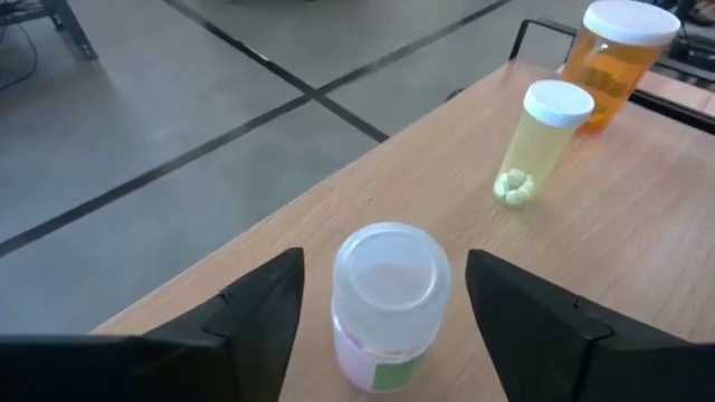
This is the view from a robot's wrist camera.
In the approach direction, what's the distance between the fingertips and the white cap at (x=627, y=21) (centimeters)?
about 11.1 centimeters
How far do I shift left or right to line up with the white cap at (x=627, y=21) (centimeters)?
12.9 centimeters to the right
